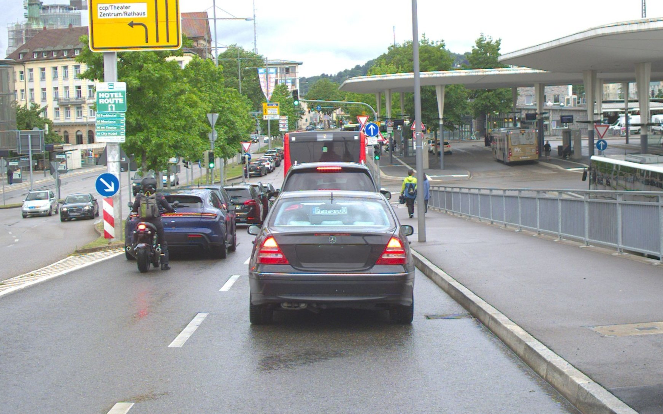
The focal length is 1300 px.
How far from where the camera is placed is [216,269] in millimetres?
22059

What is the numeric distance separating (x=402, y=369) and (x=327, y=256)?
7.79ft

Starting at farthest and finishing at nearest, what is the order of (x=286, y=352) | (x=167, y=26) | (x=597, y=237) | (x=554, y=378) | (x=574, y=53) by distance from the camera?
(x=574, y=53) → (x=167, y=26) → (x=597, y=237) → (x=286, y=352) → (x=554, y=378)

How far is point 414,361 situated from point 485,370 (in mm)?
780

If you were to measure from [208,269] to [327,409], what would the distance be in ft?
44.6

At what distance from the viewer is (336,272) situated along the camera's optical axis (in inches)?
496

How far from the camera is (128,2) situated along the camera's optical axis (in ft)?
107

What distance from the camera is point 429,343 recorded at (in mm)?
12212

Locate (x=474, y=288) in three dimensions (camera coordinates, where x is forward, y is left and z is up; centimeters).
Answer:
(1629, -179, -102)

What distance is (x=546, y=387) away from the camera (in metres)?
9.59

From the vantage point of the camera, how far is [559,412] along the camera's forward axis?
8.53 metres

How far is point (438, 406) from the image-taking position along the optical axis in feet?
28.8

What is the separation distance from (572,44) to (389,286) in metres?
41.2

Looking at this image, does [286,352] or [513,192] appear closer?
[286,352]

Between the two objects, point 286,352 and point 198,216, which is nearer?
point 286,352

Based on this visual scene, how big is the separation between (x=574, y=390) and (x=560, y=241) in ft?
54.5

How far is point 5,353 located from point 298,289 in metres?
2.85

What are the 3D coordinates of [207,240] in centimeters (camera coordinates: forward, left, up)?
(2490, 238, -64)

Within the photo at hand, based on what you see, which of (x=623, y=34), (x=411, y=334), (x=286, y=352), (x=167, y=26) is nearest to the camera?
(x=286, y=352)

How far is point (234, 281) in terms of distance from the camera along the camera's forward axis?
19.5 m

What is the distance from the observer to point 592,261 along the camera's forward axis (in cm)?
1955

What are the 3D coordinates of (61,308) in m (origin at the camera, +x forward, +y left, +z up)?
(15.37, 3.19, -1.20)

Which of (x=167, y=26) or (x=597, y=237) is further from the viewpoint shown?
(x=167, y=26)
